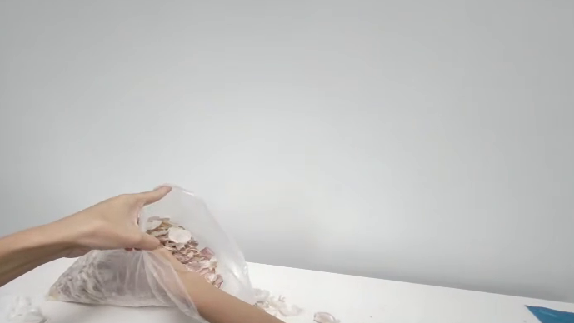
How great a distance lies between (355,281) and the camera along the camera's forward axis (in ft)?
1.741

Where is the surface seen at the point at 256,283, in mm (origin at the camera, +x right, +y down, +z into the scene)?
(-53, 313, 456)

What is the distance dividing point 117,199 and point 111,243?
0.186 feet

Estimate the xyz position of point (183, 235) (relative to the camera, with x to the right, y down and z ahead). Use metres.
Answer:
(-0.160, 0.152, 0.373)

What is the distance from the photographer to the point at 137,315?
0.315 meters

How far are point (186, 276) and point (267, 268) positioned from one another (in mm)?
311

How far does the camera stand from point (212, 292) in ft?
0.809

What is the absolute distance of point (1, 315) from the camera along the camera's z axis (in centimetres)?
26.6

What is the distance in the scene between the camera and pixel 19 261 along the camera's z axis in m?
0.138

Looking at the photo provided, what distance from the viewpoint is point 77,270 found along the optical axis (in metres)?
0.309

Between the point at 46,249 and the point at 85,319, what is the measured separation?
1.020 ft

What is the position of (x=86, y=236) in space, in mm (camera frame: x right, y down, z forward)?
(-153, 73, 165)

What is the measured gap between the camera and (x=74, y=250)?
0.167 metres

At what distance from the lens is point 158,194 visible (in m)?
0.260

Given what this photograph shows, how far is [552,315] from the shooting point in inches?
19.95

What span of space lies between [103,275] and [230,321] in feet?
0.666
